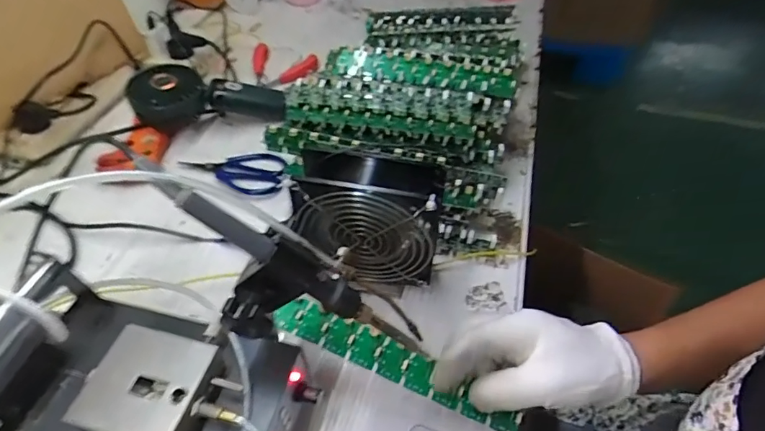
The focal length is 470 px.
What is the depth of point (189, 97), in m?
0.562
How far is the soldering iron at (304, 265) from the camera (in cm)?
27.8
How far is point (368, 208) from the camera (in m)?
0.383
